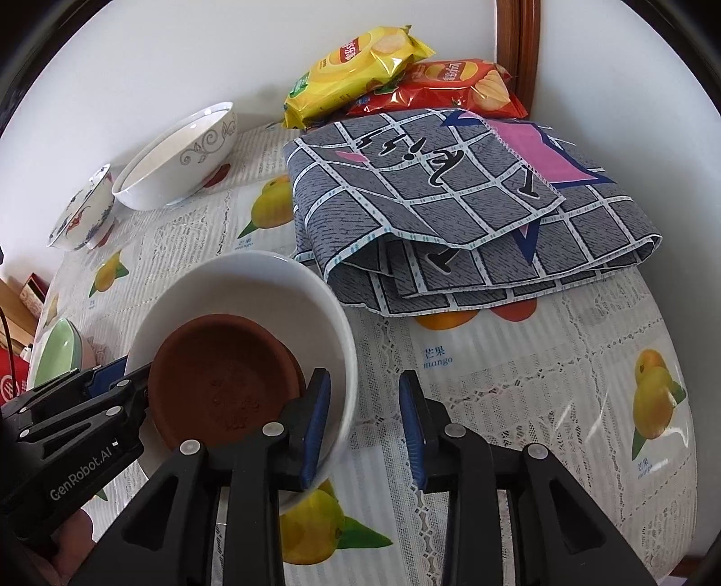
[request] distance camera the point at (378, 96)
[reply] 9.8 inches
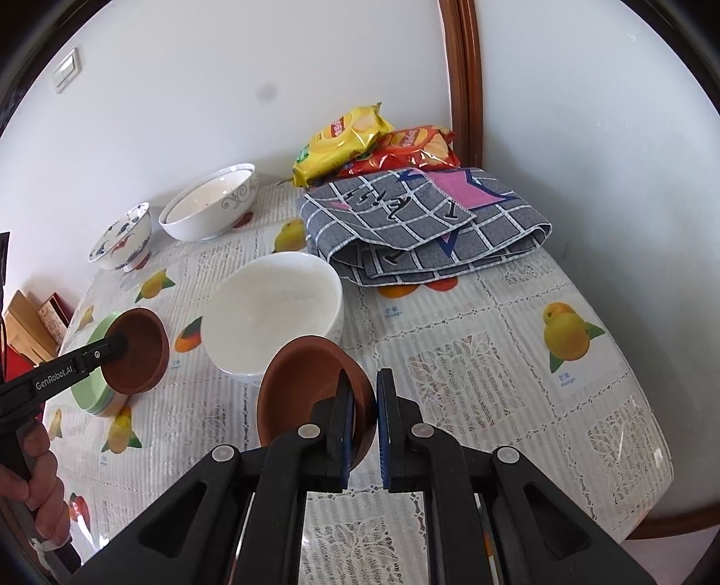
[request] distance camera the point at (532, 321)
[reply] 9.0 inches
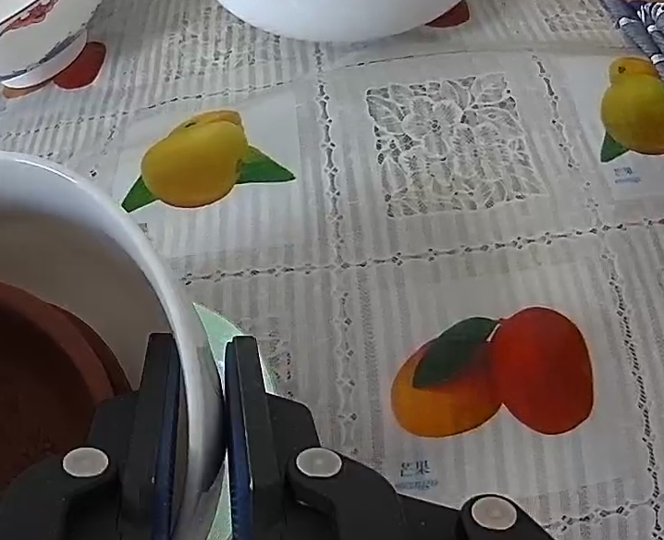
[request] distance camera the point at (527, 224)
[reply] 10.0 inches
